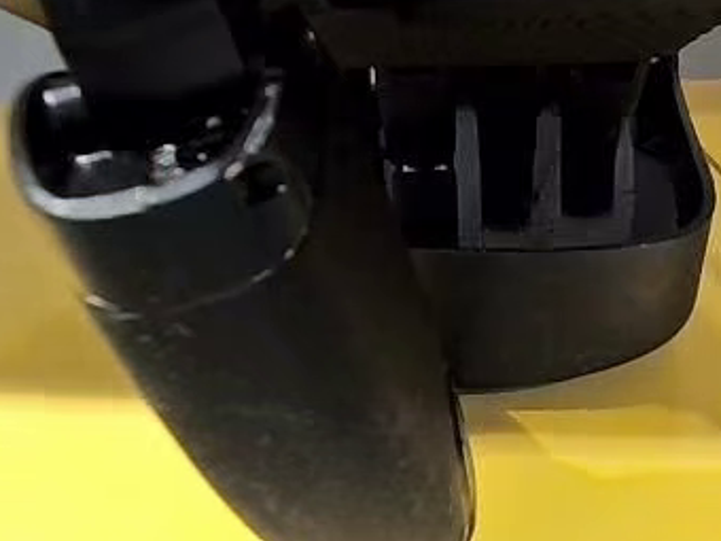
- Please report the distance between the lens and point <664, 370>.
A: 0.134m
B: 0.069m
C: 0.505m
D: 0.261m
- A: 0.134m
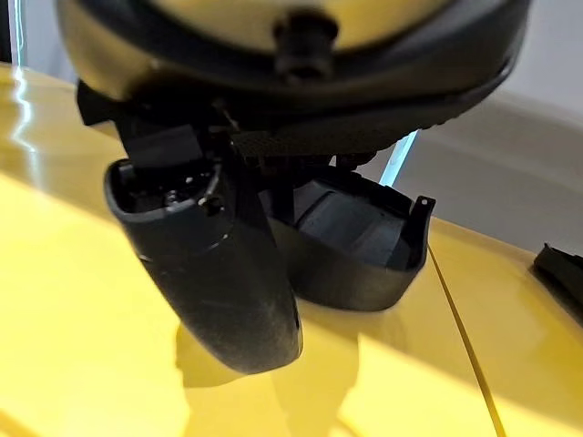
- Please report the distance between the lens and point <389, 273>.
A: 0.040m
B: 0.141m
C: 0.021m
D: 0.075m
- B: 0.141m
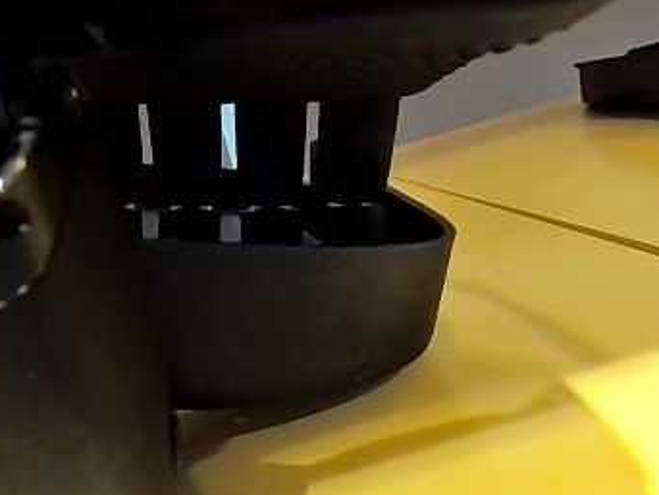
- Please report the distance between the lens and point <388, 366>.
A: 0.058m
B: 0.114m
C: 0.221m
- B: 0.114m
